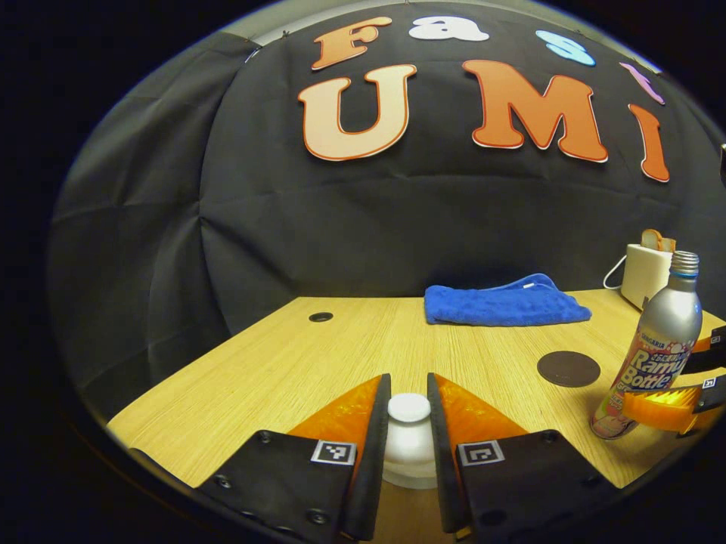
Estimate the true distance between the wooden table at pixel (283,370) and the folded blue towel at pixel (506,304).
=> 43.1 centimetres
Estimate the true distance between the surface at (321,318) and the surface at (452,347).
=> 30.8 centimetres
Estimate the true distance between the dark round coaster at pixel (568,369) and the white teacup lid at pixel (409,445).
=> 29.1 centimetres
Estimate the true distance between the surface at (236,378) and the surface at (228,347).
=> 12.1 centimetres
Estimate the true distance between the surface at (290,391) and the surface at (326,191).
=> 50.0 centimetres
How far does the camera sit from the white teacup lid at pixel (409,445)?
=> 7.8 centimetres
